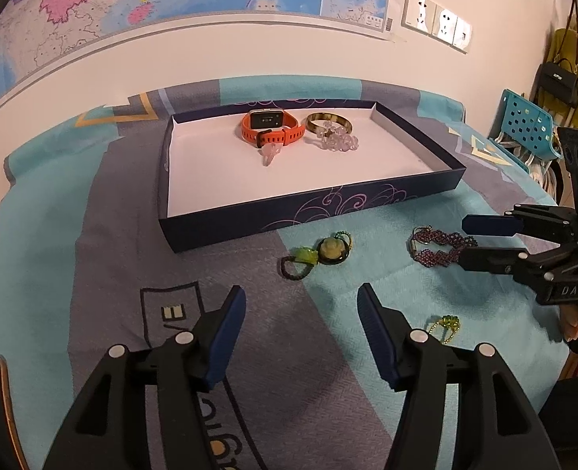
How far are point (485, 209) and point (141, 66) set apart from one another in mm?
503

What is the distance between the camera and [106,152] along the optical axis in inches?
9.36

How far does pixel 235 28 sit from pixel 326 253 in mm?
348

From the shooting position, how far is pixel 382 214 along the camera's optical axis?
0.198 metres

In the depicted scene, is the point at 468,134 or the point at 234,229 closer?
the point at 234,229

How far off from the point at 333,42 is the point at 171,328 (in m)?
0.452

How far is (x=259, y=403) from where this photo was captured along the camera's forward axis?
102 millimetres

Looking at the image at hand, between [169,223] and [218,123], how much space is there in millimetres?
188

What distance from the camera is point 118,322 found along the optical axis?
118 millimetres

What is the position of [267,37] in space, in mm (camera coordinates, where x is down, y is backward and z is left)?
(-303, -285, 38)

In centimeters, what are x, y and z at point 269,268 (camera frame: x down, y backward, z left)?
(2.2, -15.7, 1.3)

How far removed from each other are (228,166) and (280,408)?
205mm

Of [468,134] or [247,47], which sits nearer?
[247,47]

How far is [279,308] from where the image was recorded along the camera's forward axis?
0.139m

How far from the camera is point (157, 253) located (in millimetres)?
155

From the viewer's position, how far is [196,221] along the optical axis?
14.4 centimetres

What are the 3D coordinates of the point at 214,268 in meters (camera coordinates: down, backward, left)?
(0.022, -0.154, 0.049)

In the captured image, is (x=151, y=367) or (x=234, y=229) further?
(x=234, y=229)

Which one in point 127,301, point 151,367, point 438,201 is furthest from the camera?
point 438,201

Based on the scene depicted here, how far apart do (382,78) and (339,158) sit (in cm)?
30.6

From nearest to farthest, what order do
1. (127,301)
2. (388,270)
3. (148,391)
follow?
(148,391), (127,301), (388,270)

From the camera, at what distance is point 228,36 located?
26.6cm

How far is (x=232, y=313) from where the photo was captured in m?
0.098
